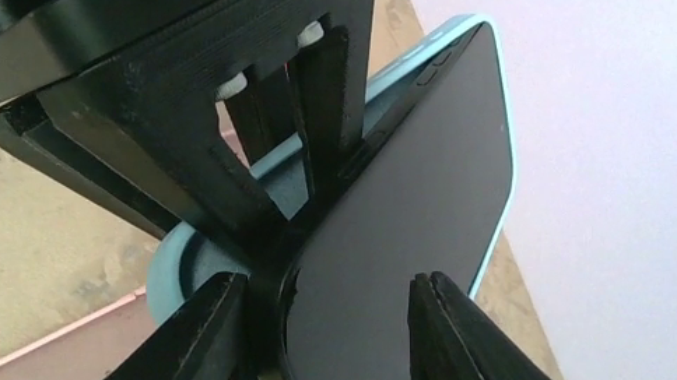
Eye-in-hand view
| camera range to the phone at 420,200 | 5.2 in |
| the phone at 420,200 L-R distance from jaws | right by 0.8 in |
